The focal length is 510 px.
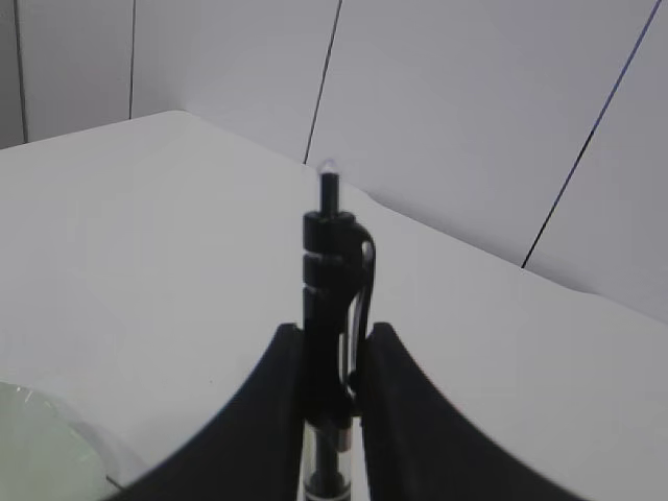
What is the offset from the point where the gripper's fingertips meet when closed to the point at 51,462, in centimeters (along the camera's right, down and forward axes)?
(-17.7, 12.0, 20.2)

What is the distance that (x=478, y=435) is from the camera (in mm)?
74

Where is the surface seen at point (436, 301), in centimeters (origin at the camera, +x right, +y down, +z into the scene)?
(12.6, 8.9, 64.3)

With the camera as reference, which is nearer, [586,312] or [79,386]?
[79,386]

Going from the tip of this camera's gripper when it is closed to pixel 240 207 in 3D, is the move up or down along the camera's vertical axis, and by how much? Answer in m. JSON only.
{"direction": "up", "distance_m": 0.058}

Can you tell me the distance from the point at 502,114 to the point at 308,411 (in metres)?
0.698

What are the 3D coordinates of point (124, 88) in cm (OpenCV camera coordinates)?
(-43.0, -28.9, 105.1)

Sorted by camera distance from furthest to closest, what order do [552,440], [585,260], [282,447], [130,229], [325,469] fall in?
[585,260]
[130,229]
[552,440]
[325,469]
[282,447]

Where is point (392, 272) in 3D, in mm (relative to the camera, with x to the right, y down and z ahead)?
(75, 56, 673)

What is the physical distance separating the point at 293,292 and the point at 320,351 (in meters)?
0.487

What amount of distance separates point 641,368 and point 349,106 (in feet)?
1.798

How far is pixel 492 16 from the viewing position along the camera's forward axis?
0.692 m

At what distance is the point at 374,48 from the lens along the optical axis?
0.781m

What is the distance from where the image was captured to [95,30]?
1.028 m

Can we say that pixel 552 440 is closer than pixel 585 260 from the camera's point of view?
Yes

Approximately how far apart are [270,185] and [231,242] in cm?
18.7

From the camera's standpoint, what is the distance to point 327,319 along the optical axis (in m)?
0.108

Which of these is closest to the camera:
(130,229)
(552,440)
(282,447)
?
(282,447)

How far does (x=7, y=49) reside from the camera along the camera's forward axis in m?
1.117

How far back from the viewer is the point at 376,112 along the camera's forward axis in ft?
2.679

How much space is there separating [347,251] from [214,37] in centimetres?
89.7

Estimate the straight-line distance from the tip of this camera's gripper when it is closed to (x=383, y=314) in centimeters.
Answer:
48.1

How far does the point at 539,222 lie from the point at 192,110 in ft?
2.160

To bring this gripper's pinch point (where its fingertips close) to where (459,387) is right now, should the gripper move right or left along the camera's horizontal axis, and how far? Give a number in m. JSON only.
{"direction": "right", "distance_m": 0.126}

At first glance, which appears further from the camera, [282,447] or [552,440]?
[552,440]

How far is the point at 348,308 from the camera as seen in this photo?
10.8 centimetres

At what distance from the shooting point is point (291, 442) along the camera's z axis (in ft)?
0.263
